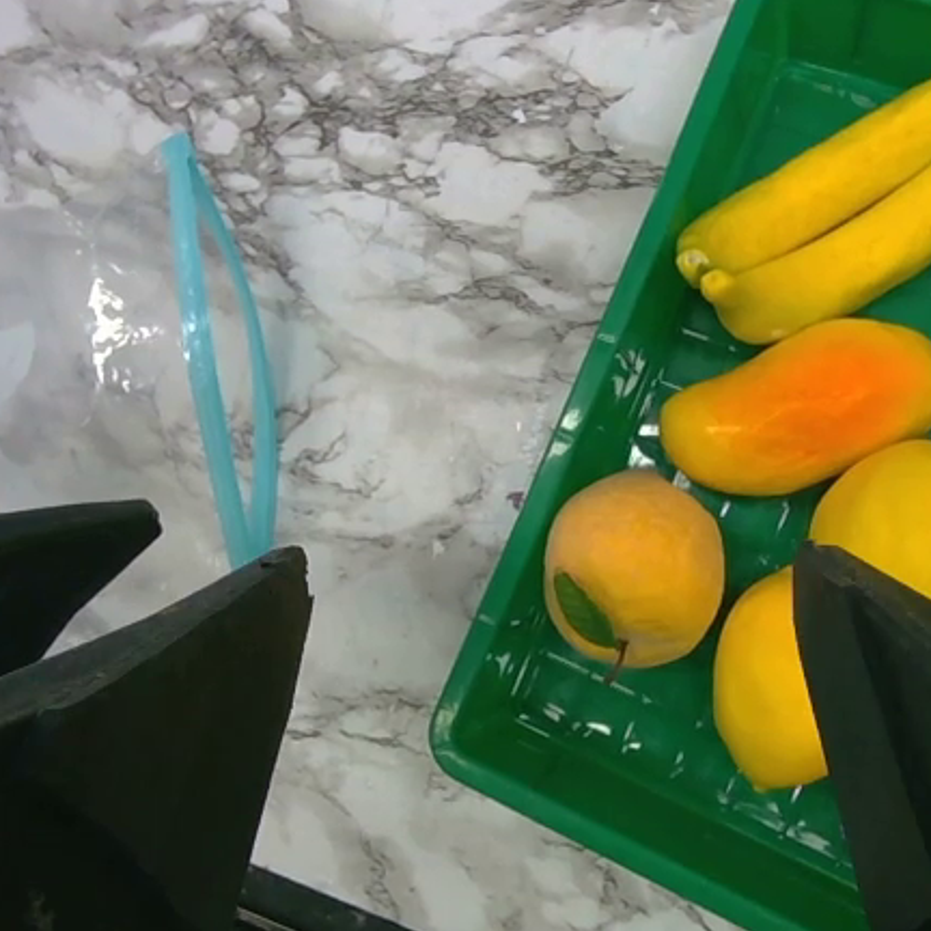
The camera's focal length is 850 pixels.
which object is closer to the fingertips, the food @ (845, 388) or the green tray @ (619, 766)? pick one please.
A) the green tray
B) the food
B)
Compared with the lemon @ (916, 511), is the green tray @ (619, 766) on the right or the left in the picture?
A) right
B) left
B)
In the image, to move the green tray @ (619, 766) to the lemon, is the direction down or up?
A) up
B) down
A)
